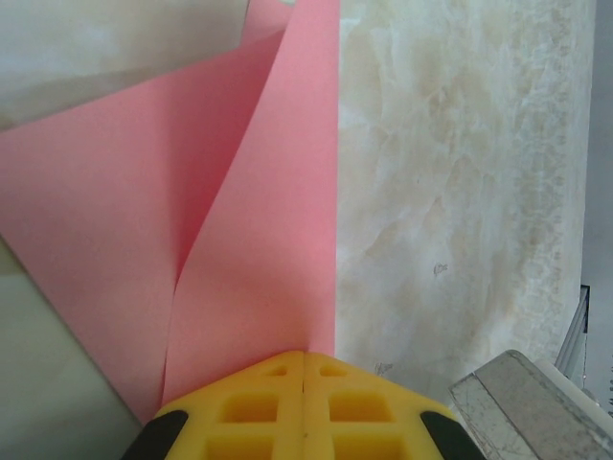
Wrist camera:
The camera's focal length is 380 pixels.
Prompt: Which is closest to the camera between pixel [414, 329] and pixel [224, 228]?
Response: Pixel [224, 228].

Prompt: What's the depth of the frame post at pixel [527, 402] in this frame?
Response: 8.4cm.

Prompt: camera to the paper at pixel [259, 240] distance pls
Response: 8.3cm.

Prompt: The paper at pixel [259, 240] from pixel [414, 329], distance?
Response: 9.3cm.

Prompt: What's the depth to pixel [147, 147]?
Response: 6.6cm.

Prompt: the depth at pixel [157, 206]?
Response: 6.9cm.

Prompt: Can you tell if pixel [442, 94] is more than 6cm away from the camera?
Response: Yes.

